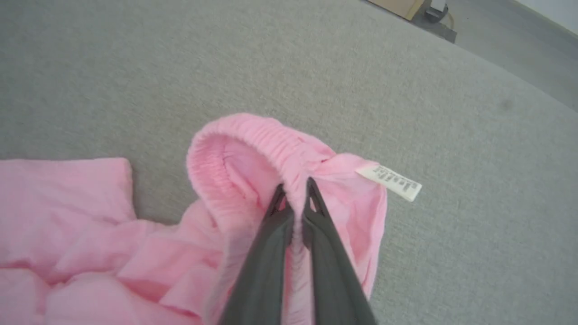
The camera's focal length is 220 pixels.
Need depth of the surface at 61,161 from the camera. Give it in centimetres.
15.2 centimetres

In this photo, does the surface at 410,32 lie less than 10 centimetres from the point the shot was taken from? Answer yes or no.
No

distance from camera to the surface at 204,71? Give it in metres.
0.186 metres

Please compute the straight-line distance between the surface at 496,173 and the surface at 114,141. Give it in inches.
12.4 inches

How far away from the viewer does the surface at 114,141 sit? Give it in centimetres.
17.0 centimetres

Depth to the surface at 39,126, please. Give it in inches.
6.7 inches

